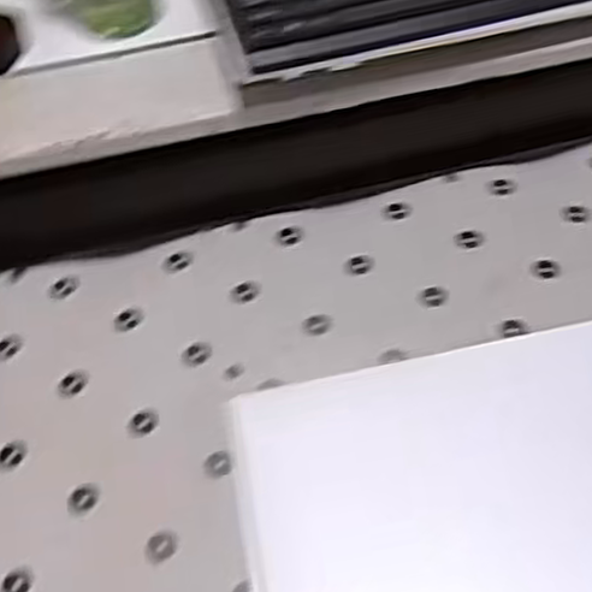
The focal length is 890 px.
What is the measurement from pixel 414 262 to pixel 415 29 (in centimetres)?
19.2

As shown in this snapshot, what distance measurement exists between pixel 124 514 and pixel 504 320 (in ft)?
1.076

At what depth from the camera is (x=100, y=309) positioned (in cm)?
74.4

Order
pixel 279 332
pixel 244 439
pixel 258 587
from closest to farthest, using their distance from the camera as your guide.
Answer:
pixel 258 587 → pixel 244 439 → pixel 279 332

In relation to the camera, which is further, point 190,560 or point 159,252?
point 159,252

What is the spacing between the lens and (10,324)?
741 millimetres

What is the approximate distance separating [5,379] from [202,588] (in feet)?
0.774

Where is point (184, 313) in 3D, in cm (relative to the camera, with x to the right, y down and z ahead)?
(-9.2, 1.4, 73.8)

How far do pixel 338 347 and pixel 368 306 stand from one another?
43 mm

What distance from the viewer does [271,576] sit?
59.3cm

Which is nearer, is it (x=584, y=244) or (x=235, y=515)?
(x=235, y=515)

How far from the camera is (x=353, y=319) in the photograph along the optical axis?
727 millimetres

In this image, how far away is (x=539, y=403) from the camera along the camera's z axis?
649 mm

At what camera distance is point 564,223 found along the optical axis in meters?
0.761

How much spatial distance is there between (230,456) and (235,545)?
0.066m

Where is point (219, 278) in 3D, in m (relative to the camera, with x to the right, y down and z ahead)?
(-0.064, -0.015, 0.755)

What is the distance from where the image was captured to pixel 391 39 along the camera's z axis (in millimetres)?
709

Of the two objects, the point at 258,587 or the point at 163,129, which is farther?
the point at 163,129

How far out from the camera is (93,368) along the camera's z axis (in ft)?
2.339

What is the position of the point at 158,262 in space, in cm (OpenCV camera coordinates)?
(-11.9, -2.9, 77.1)

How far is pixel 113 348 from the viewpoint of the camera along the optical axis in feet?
2.374

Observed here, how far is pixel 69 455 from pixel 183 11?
395 millimetres

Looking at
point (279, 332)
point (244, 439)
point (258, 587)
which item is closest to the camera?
point (258, 587)
